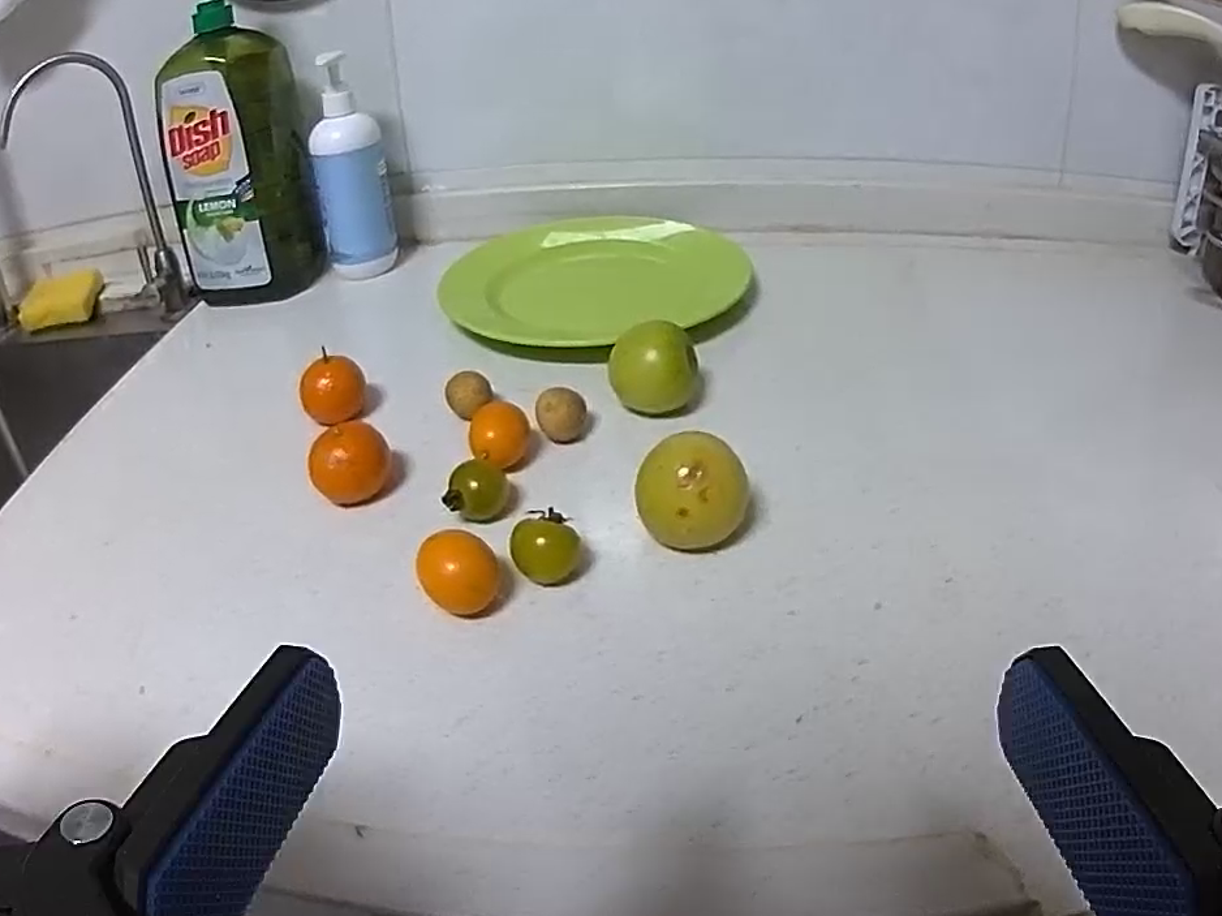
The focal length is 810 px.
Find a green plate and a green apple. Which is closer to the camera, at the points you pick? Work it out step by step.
Green plate: at (597, 292), depth ≈ 56.5 cm
Green apple: at (653, 368), depth ≈ 41.5 cm
Depths: 41.5 < 56.5
Closer to the camera: green apple
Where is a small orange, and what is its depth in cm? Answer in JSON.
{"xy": [499, 433], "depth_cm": 38.7}
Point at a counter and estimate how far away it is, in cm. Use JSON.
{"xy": [920, 429], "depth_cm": 42.0}
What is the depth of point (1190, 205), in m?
0.617
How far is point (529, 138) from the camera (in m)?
0.650
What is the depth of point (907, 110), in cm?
62.7
